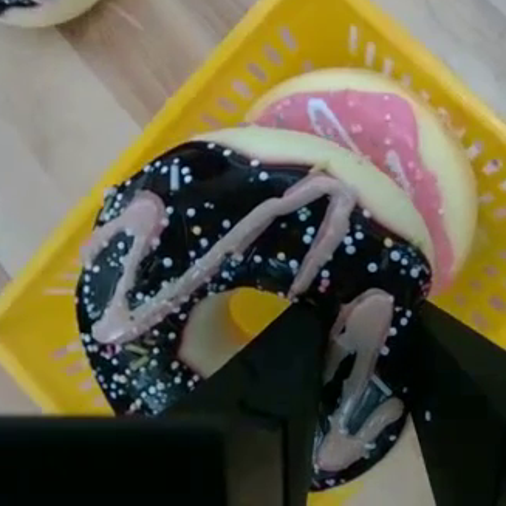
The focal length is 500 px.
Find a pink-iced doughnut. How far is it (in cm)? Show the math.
Location: (342, 104)
Edge pixels: (296, 77), (472, 237)
Size in pixels = √((472 − 296)² + (237 − 77)²) = 238 px
Actual size ≈ 6.7 cm
Depth = focal length × actual size / size in pixels = 500 × 6.7 / 238 = 14.1 cm
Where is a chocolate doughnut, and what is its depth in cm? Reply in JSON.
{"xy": [260, 211], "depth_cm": 9.1}
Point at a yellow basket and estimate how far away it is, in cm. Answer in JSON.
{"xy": [316, 27], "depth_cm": 14.8}
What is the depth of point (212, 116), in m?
0.159
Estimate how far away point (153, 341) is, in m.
0.102
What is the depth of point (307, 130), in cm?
13.9
